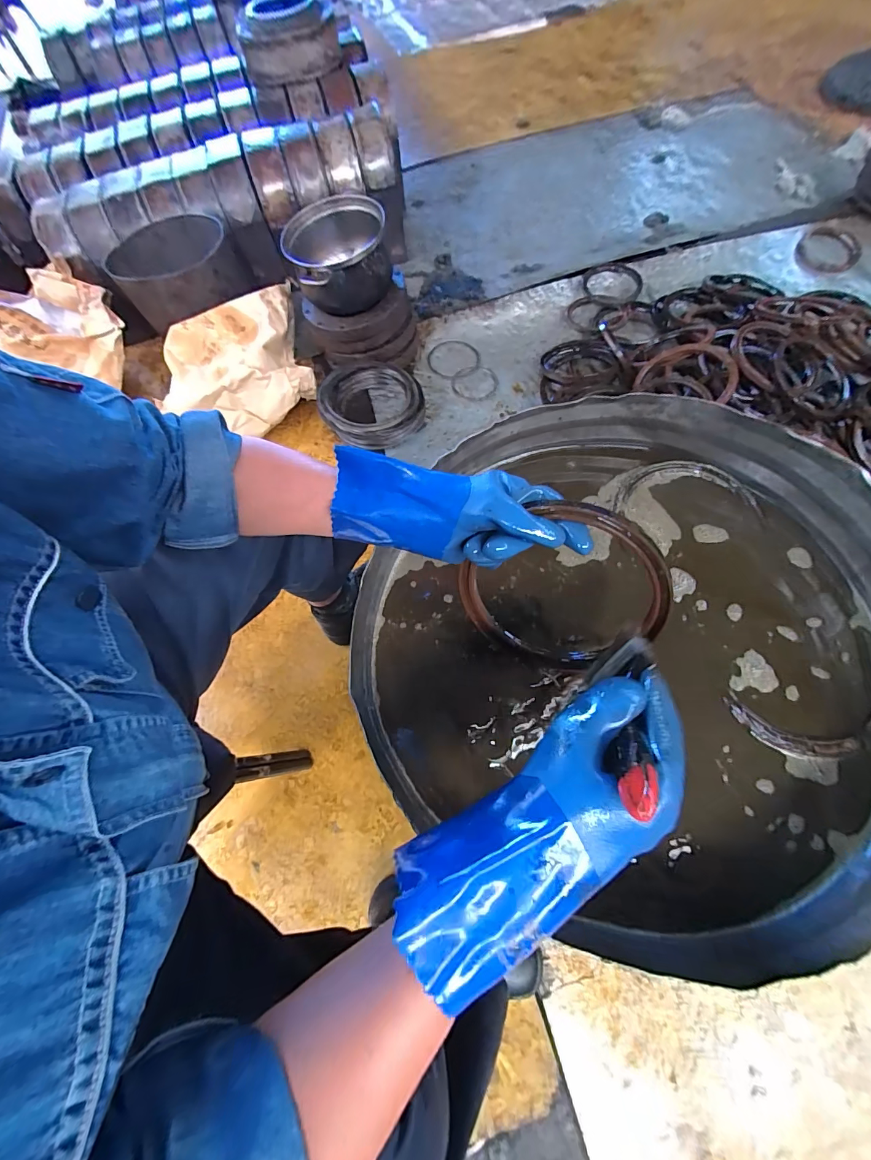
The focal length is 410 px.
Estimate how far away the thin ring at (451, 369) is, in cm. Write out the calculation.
Endpoints: (426, 360), (481, 360)
True span ≈ 13.6 cm
Span in pixels = 481 - 426 = 55 px
Distance from the camera = focal length × true span / span in pixels = 410 × 13.6 / 55 = 101.4 cm
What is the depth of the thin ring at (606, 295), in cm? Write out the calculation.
Endpoints: (581, 279), (643, 284)
True span ≈ 15.6 cm
Span in pixels = √((643 - 581)² + (284 - 279)²) = 62 px
Distance from the camera = focal length × true span / span in pixels = 410 × 15.6 / 62 = 103.2 cm
